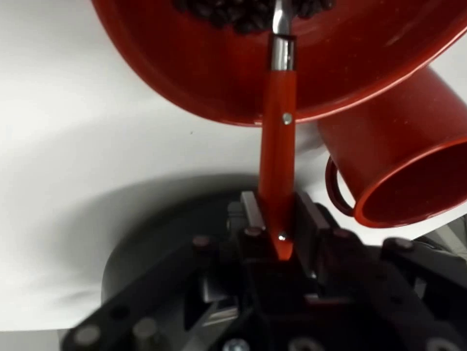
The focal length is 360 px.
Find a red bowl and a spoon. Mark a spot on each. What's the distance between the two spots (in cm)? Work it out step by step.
Red bowl: pixel (198, 87), depth ≈ 16.3 cm
Spoon: pixel (279, 146), depth ≈ 15.1 cm
Difference across the image ≈ 4.4 cm
Depth difference = 16.3 - 15.1 = 1.2 cm
Total distance = √(difference across the image² + depth difference²) = √(4.4² + 1.2²) = 4.6 cm
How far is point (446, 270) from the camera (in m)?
0.108
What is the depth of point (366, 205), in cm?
23.5
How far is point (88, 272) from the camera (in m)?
0.374
